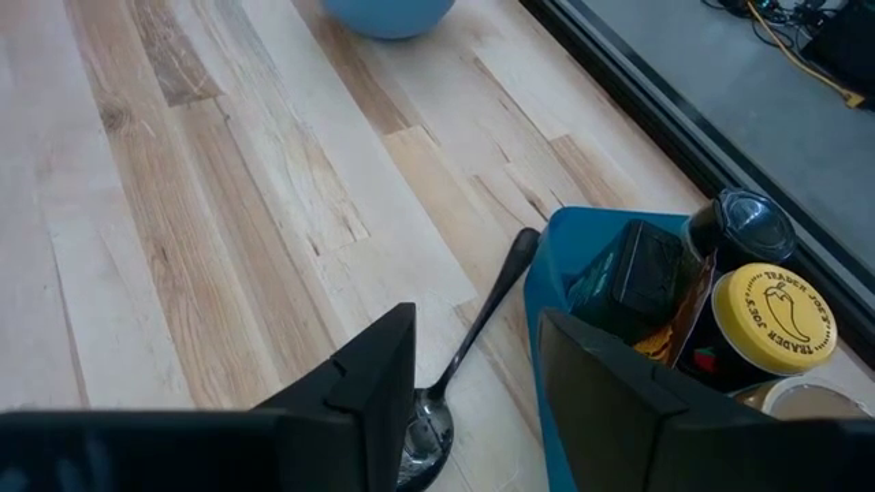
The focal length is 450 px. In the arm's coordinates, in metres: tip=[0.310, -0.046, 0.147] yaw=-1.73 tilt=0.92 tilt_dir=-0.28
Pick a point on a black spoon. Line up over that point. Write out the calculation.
Black spoon: pixel (429, 432)
Going straight down, the gripper lands at: (416, 428)
Error right in the picture ≈ 0.007 m
Error up in the picture ≈ -0.002 m
Picture right, in the arm's axes = (cos(yaw), sin(yaw)) = (cos(-1.73), sin(-1.73)) = (-0.159, -0.987)
Picture up, in the arm's axes = (-sin(yaw), cos(yaw)) = (0.987, -0.159)
Move = error right × picture right + error up × picture up = 0.007 × (-0.159, -0.987) + (-0.002) × (0.987, -0.159) = (-0.003, -0.007) m
Goal = tip + move = (0.310, -0.046) + (-0.003, -0.007) = (0.307, -0.053) m
Length of the move = √((-0.003)² + (-0.007)²) = 0.008 m
Lined up before moving (within 0.02 m)? 0.008 < 0.02, so yes
